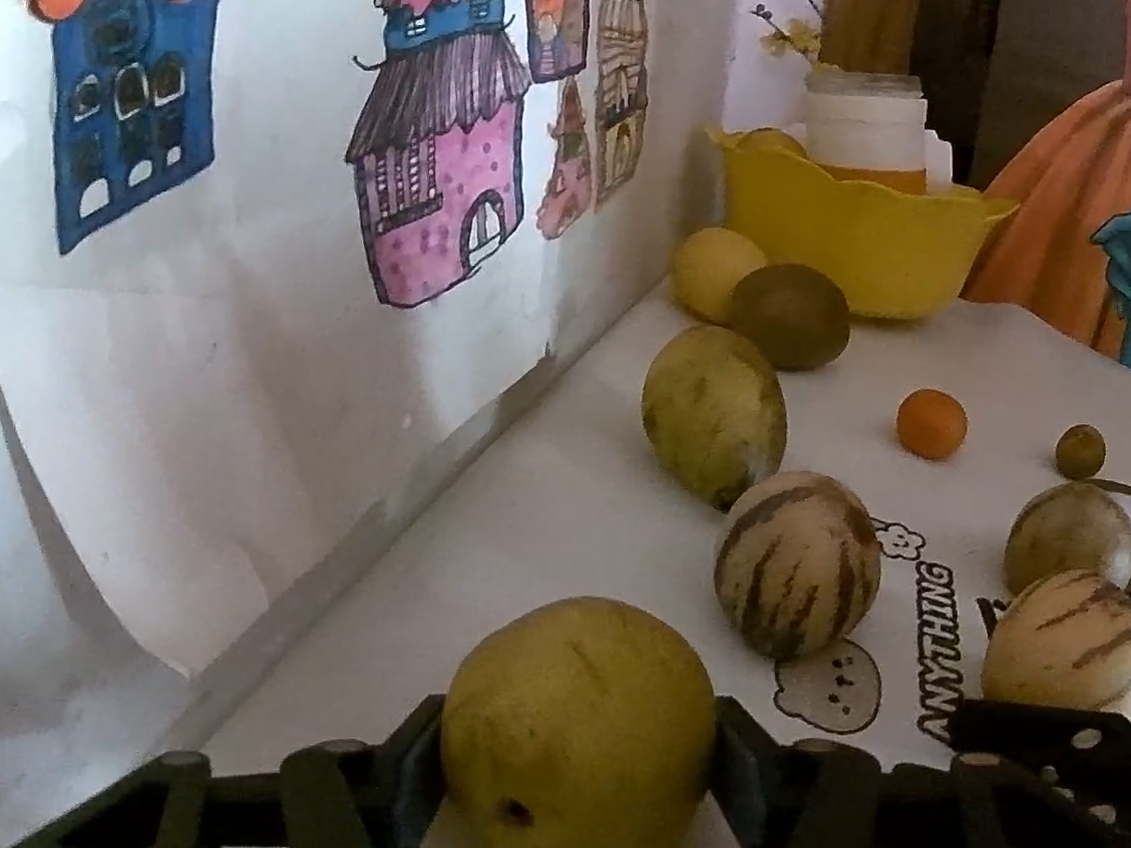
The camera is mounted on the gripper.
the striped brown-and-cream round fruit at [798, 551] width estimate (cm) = 4.6
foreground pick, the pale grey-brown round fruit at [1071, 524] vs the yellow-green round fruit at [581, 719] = yellow-green round fruit
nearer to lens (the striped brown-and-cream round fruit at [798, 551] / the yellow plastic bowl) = striped brown-and-cream round fruit
